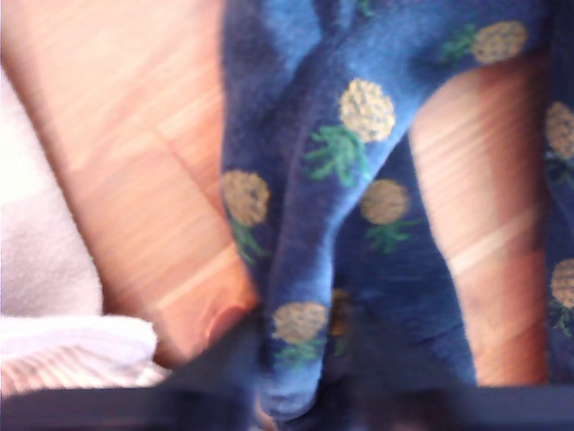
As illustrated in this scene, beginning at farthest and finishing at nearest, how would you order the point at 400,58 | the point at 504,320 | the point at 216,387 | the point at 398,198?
1. the point at 504,320
2. the point at 398,198
3. the point at 400,58
4. the point at 216,387

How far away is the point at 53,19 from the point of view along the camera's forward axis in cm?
9.9

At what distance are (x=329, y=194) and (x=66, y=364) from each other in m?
0.076

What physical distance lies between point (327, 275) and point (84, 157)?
0.072 m

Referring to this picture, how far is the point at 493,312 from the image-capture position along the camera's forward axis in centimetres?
15.4

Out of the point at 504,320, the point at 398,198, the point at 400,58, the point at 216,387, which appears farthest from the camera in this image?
the point at 504,320

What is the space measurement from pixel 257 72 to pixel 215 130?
21mm

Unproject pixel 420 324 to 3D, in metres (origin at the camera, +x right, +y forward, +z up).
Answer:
(0.041, 0.132, -0.034)

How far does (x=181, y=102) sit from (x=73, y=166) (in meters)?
0.034

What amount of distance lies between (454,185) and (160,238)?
0.095 metres

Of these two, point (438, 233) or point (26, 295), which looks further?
point (438, 233)

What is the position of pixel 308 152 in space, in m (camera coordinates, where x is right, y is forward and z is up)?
(0.004, 0.096, 0.016)

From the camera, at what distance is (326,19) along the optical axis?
0.326 ft

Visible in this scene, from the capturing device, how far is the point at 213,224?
122mm

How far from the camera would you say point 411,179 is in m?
0.122

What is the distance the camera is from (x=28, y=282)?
0.324ft

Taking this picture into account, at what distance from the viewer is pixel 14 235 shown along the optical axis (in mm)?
97

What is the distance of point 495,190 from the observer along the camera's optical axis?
138mm

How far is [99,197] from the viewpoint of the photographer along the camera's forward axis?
0.113 metres

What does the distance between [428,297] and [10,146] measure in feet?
0.404

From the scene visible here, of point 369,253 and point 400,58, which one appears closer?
point 400,58

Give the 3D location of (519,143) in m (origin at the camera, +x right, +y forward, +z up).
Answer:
(0.075, 0.135, 0.026)
